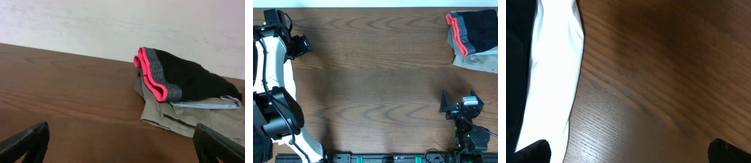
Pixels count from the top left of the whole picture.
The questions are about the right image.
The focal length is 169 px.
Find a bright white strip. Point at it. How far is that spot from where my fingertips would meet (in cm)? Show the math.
Where the fingertips would meet: pixel (628, 148), depth ~ 9.5 cm
Bright white strip: pixel (553, 73), depth ~ 21.2 cm
Ahead = object depth - fingertip depth = 21.2 - 9.5 = 11.7 cm
Right of the fingertips ~ -9.5 cm
Down from the fingertips ~ -5.3 cm
Distance = sqrt(ahead**2 + right**2 + down**2) = sqrt(11.7**2 + (-9.5)**2 + (-5.3)**2) = 16.0 cm
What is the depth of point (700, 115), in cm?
23.2
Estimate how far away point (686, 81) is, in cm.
22.5
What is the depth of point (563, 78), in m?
0.214
